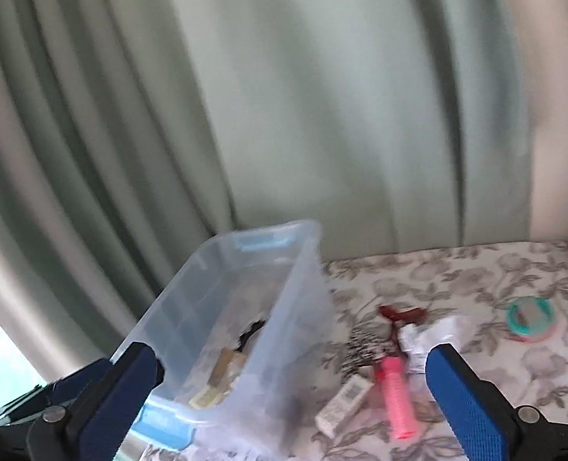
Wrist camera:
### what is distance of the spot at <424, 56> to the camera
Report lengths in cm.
roughly 32.2 cm

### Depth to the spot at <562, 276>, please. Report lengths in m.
roughly 0.349 m

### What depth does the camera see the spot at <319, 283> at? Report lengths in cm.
roughly 43.8 cm

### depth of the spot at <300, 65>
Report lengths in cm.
roughly 39.6 cm

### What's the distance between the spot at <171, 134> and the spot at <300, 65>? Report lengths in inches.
roughly 9.8 in

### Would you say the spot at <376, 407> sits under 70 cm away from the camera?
yes

